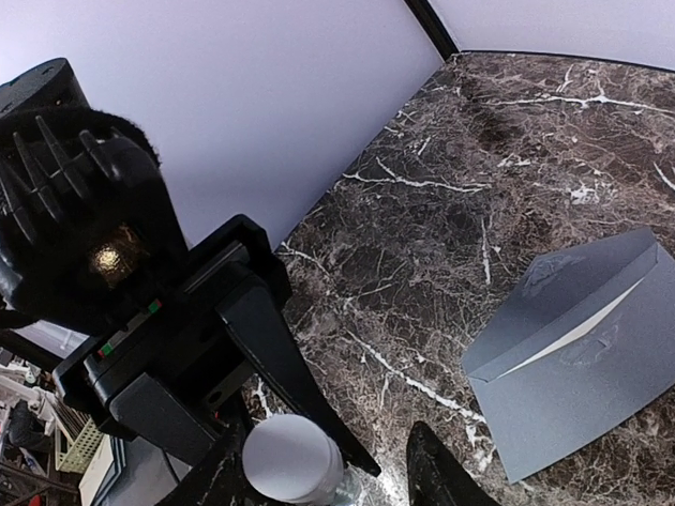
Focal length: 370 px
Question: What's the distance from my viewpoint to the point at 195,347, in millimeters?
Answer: The camera is 120 millimeters from the point at 195,347.

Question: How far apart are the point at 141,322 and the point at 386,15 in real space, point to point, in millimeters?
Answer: Estimated: 709 millimeters.

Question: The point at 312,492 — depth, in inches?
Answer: Roughly 3.0 inches from the viewpoint.

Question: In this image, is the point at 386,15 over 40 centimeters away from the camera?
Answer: yes

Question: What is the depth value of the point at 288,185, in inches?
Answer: That's 25.7 inches.

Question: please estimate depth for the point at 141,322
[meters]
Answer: Depth: 0.112 meters.

